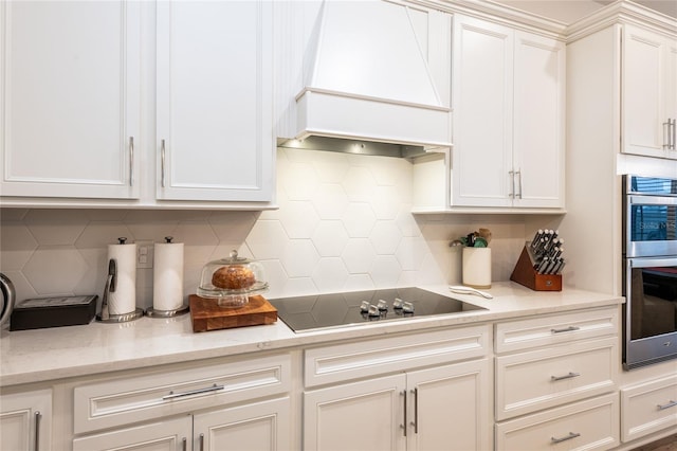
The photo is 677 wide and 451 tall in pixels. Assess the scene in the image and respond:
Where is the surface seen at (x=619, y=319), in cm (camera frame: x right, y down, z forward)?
(152, 51, 206)

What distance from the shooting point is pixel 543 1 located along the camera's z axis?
2693 mm

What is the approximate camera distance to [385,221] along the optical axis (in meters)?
2.22

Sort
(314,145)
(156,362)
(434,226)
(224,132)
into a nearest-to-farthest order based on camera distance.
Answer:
(156,362)
(224,132)
(314,145)
(434,226)

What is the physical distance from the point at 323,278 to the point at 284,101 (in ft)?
3.08

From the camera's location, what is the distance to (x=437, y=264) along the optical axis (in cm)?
236

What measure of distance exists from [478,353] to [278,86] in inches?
57.6

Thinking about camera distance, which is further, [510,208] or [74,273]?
[510,208]

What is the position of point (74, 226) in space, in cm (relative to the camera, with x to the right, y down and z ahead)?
(-112, 0, 161)

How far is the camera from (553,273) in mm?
2176

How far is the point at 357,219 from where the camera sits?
2.14 m

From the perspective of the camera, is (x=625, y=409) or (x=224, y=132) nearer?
(x=224, y=132)

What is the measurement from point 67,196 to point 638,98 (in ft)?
9.19

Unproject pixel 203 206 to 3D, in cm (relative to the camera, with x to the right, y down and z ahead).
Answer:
(-54, -7, 152)

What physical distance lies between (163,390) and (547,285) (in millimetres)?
2009

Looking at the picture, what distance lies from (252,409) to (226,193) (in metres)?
0.81

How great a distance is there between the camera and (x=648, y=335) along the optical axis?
2.13 meters

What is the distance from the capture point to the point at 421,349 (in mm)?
1591

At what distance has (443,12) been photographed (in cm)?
198

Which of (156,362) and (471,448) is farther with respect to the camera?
(471,448)

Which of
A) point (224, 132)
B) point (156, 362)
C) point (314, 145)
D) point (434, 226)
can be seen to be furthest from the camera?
point (434, 226)

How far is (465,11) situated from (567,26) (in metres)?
0.73

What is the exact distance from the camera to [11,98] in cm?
125
